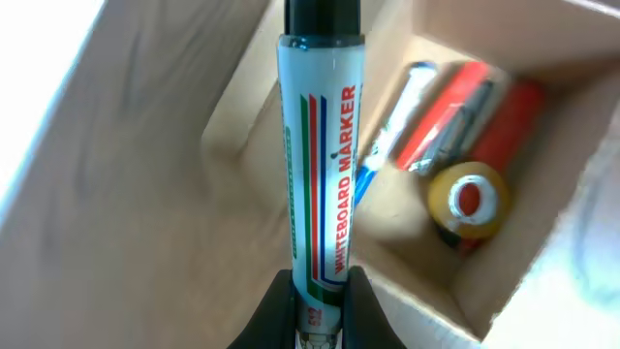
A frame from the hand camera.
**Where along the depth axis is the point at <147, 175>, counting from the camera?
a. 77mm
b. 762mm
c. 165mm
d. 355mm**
d.

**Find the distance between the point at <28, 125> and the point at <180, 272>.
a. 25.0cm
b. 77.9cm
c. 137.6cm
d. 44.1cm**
a.

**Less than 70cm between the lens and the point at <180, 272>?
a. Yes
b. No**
a.

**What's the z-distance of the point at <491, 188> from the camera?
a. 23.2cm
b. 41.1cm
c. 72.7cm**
a.

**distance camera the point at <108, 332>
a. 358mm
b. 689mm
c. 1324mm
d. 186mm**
a.

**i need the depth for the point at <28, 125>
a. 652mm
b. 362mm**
b.

